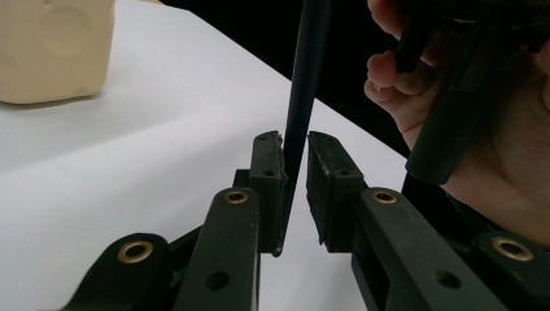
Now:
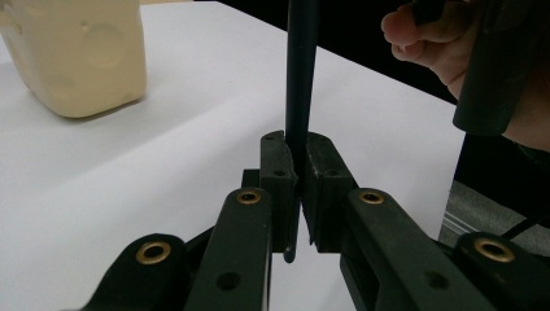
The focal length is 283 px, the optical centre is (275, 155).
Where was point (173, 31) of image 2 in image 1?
[139, 31]
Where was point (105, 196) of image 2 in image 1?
[36, 201]
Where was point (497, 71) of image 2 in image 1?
[454, 134]
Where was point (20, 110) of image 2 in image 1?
out of view
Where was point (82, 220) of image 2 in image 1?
out of view
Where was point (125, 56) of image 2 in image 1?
[88, 47]
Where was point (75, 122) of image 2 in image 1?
[11, 108]
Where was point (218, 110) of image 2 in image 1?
[180, 122]
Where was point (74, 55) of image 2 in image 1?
[27, 33]
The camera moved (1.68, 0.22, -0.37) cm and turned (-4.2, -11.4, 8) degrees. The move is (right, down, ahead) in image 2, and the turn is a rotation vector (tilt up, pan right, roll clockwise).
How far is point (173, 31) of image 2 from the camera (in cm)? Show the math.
Match in image 1: (139, 31)
Lens distortion: small
With the camera's turn undone = (139, 31) rotated by (4.2, 11.4, -8) degrees = (184, 32)
Disparity in x = 184 − 173 = 11 px
Pixels from centre = 184 − 275 = -91 px
Depth = (focal length × move right − pixels from centre × move ahead) ÷ disparity = (283 × 1.68 − (-91) × (-0.37)) ÷ 11 = (475.44 − 33.67) ÷ 11 = 441.77 ÷ 11 = 40.2 cm
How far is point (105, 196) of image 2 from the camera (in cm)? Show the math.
Match in image 1: (36, 201)
Lens distortion: small
With the camera's turn undone = (36, 201) rotated by (4.2, 11.4, -8) degrees = (127, 200)
Disparity in x = 127 − 105 = 22 px
Pixels from centre = 127 − 275 = -148 px
Depth = (focal length × move right − pixels from centre × move ahead) ÷ disparity = (283 × 1.68 − (-148) × (-0.37)) ÷ 22 = (475.44 − 54.76) ÷ 22 = 420.68 ÷ 22 = 19.1 cm
